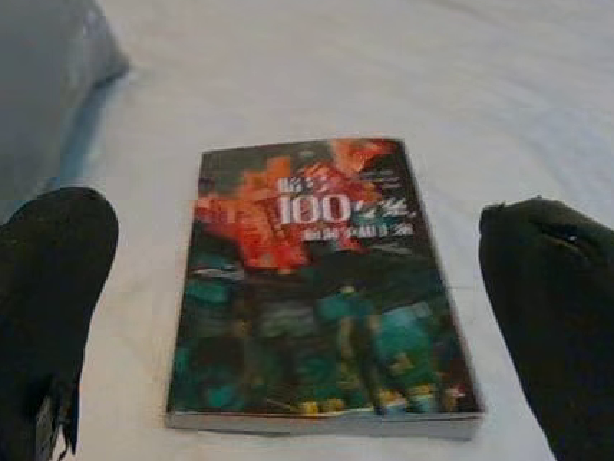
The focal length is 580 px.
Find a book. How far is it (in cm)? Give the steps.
Position in the image: (319, 328)
Edges: (184, 282), (447, 289)
Size in pixels = sqrt((447 - 184)^2 + (289 - 282)^2) = 263 px
Real size ≈ 14.1 cm
Depth = focal length * real size / size in pixels = 580 * 14.1 / 263 = 31.1 cm
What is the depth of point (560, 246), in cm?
7.9
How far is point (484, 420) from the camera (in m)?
0.279
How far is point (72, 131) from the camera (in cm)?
44.9
